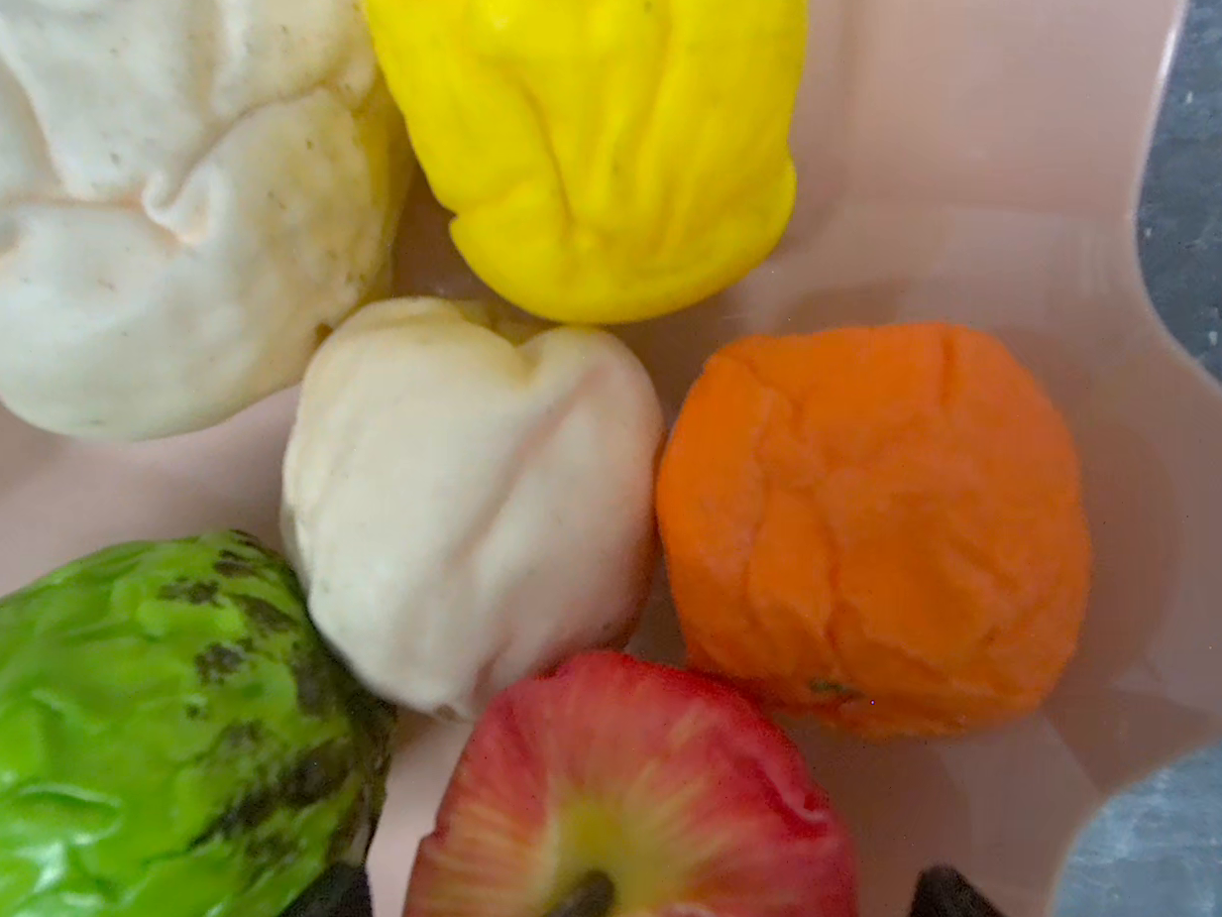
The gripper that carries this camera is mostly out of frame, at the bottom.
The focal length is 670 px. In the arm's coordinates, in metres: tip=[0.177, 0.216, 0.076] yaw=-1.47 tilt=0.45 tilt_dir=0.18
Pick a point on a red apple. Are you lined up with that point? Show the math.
Red apple: at (629, 848)
Going straight down, the gripper lands at: (637, 895)
Error right in the image ≈ -0.001 m
Error up in the image ≈ 0.013 m
Image right, in the arm's axes = (cos(yaw), sin(yaw)) = (cos(-1.47), sin(-1.47)) = (0.101, -0.995)
Image up, in the arm's axes = (-sin(yaw), cos(yaw)) = (0.995, 0.101)
Move = error right × image right + error up × image up = -0.001 × (0.101, -0.995) + 0.013 × (0.995, 0.101) = (0.013, 0.002) m
New position = tip + move = (0.177, 0.216) + (0.013, 0.002) = (0.190, 0.218) m
Distance to move = √(0.013² + 0.002²) = 0.013 m
Lined up (within 0.02 m)? 0.013 < 0.02, so yes
